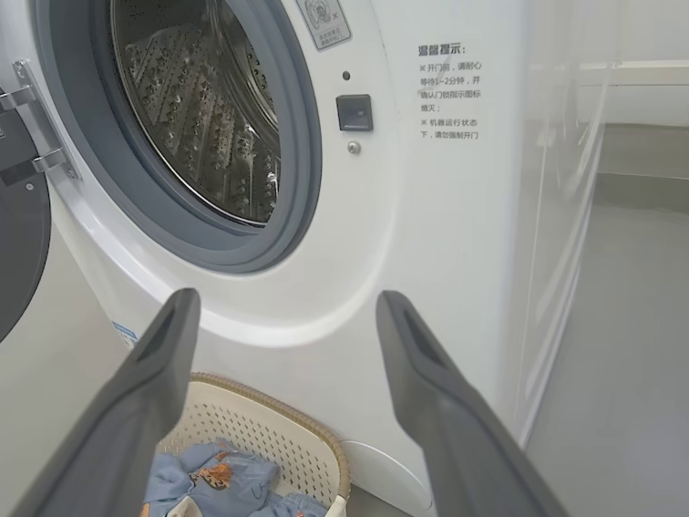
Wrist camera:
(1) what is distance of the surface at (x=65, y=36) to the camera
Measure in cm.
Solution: 40
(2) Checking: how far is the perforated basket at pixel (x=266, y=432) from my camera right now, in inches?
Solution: 21
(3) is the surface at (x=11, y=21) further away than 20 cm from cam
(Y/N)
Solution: Y
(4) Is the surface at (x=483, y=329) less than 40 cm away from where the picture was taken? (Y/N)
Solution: Y
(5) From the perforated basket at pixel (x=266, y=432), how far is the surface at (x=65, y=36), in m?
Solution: 0.49
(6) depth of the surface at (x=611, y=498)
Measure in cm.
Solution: 53
